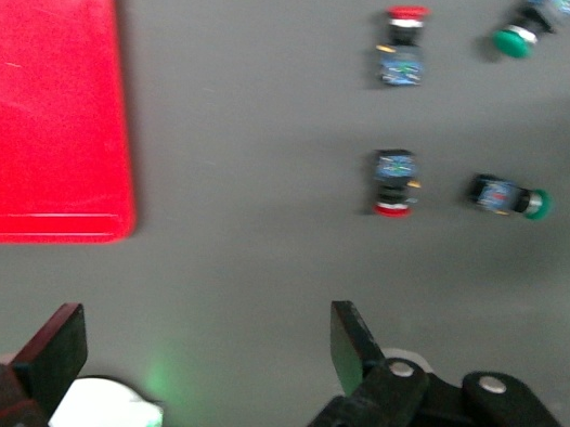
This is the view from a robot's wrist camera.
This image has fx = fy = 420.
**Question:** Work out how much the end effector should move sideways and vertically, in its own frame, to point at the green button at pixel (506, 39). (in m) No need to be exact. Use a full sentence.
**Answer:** The sideways and vertical offset from the gripper's axis to the green button at pixel (506, 39) is 0.29 metres right and 0.17 metres up.

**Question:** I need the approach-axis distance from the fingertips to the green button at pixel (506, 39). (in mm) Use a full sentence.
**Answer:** For the fingertips to be even with the green button at pixel (506, 39), the arm must advance 279 millimetres.

